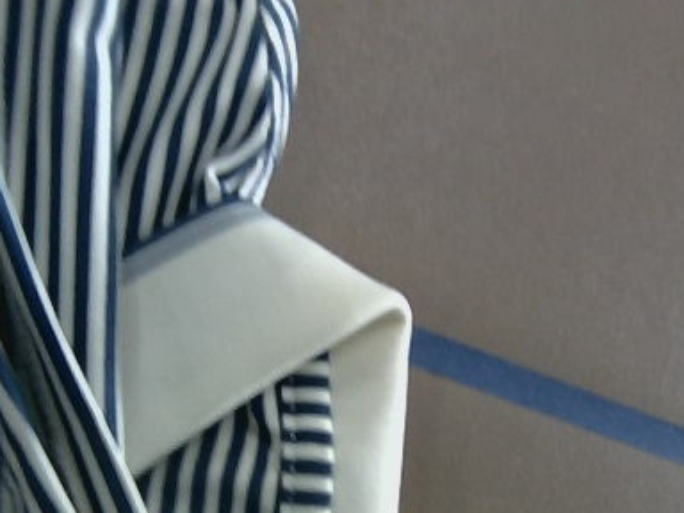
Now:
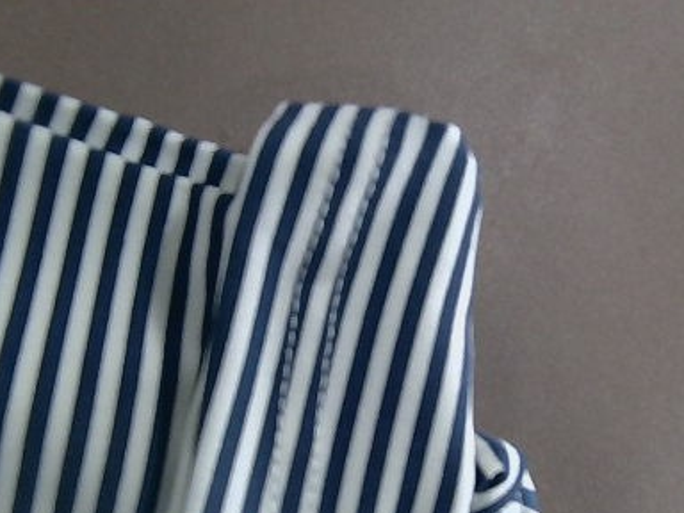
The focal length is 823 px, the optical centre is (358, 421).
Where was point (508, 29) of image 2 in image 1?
out of view
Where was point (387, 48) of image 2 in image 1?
out of view
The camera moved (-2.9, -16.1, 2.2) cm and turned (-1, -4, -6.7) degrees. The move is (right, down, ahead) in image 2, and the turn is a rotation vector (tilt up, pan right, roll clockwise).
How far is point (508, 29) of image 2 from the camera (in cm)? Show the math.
In image 1: out of view, so can't triangulate
Depth: about 16.9 cm
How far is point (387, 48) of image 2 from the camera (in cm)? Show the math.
In image 1: out of view, so can't triangulate
Depth: about 16.2 cm
